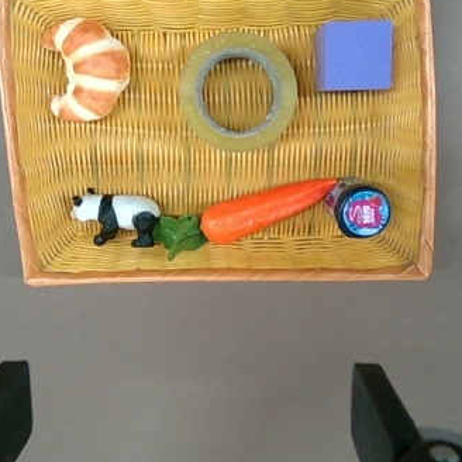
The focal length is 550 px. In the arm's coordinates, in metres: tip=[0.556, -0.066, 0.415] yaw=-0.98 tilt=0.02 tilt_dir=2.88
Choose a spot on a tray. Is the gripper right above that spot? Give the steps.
Tray: pixel (10, 127)
Spot straight below the gripper: (222, 211)
Error right in the picture ≈ -0.196 m
Error up in the picture ≈ 0.087 m
Picture right, in the arm's axes = (cos(yaw), sin(yaw)) = (cos(-0.98), sin(-0.98)) = (0.557, -0.830)
Picture up, in the arm's axes = (-sin(yaw), cos(yaw)) = (0.830, 0.557)
Move = error right * picture right + error up * picture up = -0.196 * (0.557, -0.830) + 0.087 * (0.830, 0.557) = (-0.037, 0.211) m
New position = tip + move = (0.556, -0.066) + (-0.037, 0.211) = (0.519, 0.145) m
Distance to move = sqrt((-0.037)^2 + 0.211^2) = 0.214 m
Lined up (within 0.02 m)? 0.214 >= 0.02, so no
